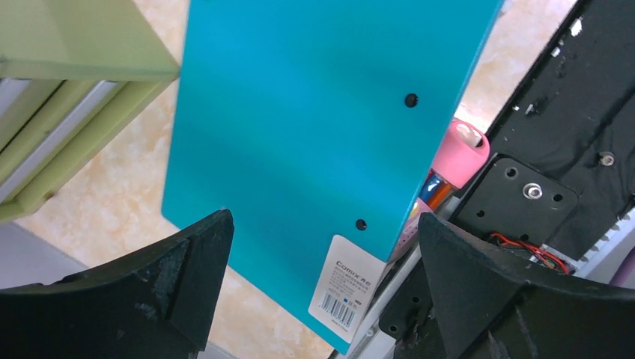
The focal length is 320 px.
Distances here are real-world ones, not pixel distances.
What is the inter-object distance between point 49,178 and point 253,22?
11.37 inches

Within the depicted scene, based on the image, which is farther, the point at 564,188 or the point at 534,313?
the point at 564,188

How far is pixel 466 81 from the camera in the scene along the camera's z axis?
16.8 centimetres

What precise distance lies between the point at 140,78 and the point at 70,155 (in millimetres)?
143

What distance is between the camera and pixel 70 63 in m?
0.20

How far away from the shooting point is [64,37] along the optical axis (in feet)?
0.66

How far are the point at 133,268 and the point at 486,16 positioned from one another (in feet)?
0.59

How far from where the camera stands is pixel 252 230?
0.906ft

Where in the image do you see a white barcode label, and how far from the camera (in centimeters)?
(347, 287), 23.5 centimeters

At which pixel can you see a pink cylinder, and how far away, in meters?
(467, 146), 0.225 meters

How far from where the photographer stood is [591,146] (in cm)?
23.9

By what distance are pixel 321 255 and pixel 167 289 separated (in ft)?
0.52

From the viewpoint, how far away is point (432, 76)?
175 mm

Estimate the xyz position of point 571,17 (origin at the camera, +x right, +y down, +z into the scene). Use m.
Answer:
(0.175, -0.114, 0.225)

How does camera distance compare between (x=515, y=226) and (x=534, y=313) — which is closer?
(x=534, y=313)

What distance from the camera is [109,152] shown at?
0.34 metres

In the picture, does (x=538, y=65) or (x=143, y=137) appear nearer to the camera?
(x=538, y=65)

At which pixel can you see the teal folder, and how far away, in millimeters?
(299, 112), 228 millimeters

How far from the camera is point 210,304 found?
0.12 metres

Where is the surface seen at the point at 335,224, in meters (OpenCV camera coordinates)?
(0.009, 0.032, 0.229)
